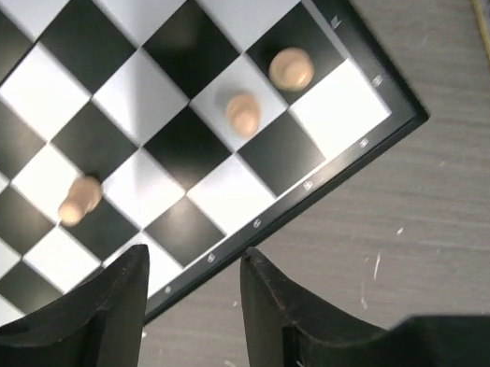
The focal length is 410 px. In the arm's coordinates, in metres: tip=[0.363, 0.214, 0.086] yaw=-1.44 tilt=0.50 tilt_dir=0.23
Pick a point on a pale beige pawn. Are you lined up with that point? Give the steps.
Pale beige pawn: at (84, 194)
Where the gripper would land: (199, 199)
Offset right in the image ≈ -0.053 m
Offset up in the image ≈ 0.007 m
Image right, in the arm's axes = (cos(yaw), sin(yaw)) = (cos(-1.44), sin(-1.44)) = (0.130, -0.991)
Image up, in the arm's axes = (-sin(yaw), cos(yaw)) = (0.991, 0.130)
Move = offset right * image right + offset up * image up = -0.053 * (0.130, -0.991) + 0.007 * (0.991, 0.130) = (0.000, 0.053) m
New position = tip + move = (0.363, 0.214) + (0.000, 0.053) = (0.363, 0.267) m
Distance to move = sqrt(0.000^2 + 0.053^2) = 0.053 m
Lined up (within 0.02 m)? 0.053 >= 0.02, so no
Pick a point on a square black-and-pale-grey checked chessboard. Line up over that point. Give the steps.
Square black-and-pale-grey checked chessboard: at (2, 85)
Where the gripper would land: (199, 199)
Offset right in the image ≈ -0.090 m
Offset up in the image ≈ 0.055 m
Image right, in the arm's axes = (cos(yaw), sin(yaw)) = (cos(-1.44), sin(-1.44)) = (0.130, -0.991)
Image up, in the arm's axes = (-sin(yaw), cos(yaw)) = (0.991, 0.130)
Move = offset right * image right + offset up * image up = -0.090 * (0.130, -0.991) + 0.055 * (0.991, 0.130) = (0.043, 0.096) m
New position = tip + move = (0.363, 0.214) + (0.043, 0.096) = (0.406, 0.310) m
Distance to move = sqrt(0.043^2 + 0.096^2) = 0.105 m
Lined up before the move (within 0.02 m)? 0.105 >= 0.02, so no
